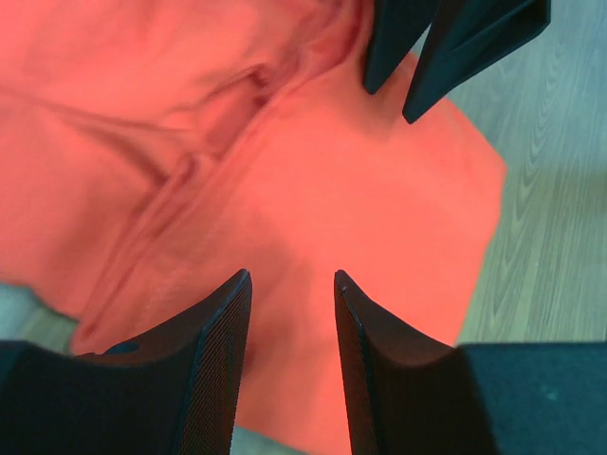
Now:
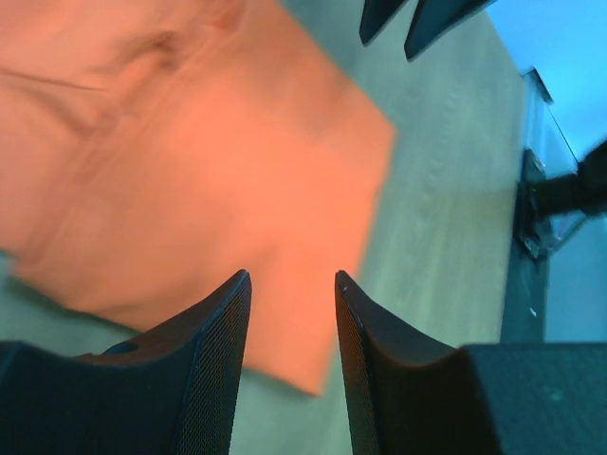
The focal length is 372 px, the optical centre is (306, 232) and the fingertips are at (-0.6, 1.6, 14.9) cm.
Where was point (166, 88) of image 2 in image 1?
[254, 126]
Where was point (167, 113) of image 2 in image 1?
[252, 150]
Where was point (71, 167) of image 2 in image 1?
[142, 216]
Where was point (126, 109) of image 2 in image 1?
[207, 150]
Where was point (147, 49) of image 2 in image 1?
[234, 84]
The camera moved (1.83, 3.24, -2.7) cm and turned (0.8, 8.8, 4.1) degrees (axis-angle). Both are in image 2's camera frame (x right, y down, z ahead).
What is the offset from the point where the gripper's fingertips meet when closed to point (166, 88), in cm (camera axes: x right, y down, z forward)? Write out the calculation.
Same point in image 1: (254, 126)
Lens distortion: small
Without the rotation = (254, 126) rotated by (-0.8, -8.8, -4.1) degrees = (187, 134)
Disparity in y = 134 - 88 = 46 px
Pixels from centre = 134 - 232 = -98 px
Depth = (focal length * move down - pixels from centre * move ahead) / disparity = (372 * 3.24 - (-98) * (-2.7)) / 46 = (1205.28 - 264.6) / 46 = 940.68 / 46 = 20.4 cm
Right of the camera = (x - centre x) * depth / focal length = (166 - 306) * 20.4 / 372 = -7.7 cm
Down from the camera = (y - centre y) * depth / focal length = (88 - 232) * 20.4 / 372 = -7.9 cm
From the fingertips = (right, down, depth) - fingertips = (-7.7, -7.9, 20.4) - (-0.6, 1.6, 14.9) = (-7.1, -9.5, 5.5) cm
Between the fingers? no
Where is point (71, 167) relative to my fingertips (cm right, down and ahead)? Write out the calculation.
Same point in image 1: (142, 216)
Lens distortion: small
Without the rotation = (142, 216) rotated by (-0.8, -8.8, -4.1) degrees = (68, 235)
Disparity in y = 235 - 167 = 68 px
Pixels from centre = 235 - 232 = 3 px
Depth = (focal length * move down - pixels from centre * move ahead) / disparity = (372 * 3.24 - 3 * (-2.7)) / 68 = (1205.28 - (-8.1)) / 68 = 1213.38 / 68 = 17.8 cm
Right of the camera = (x - centre x) * depth / focal length = (71 - 306) * 17.8 / 372 = -11.2 cm
Down from the camera = (y - centre y) * depth / focal length = (167 - 232) * 17.8 / 372 = -3.1 cm
From the fingertips = (right, down, depth) - fingertips = (-11.2, -3.1, 17.8) - (-0.6, 1.6, 14.9) = (-10.6, -4.7, 2.9) cm
Between the fingers? no
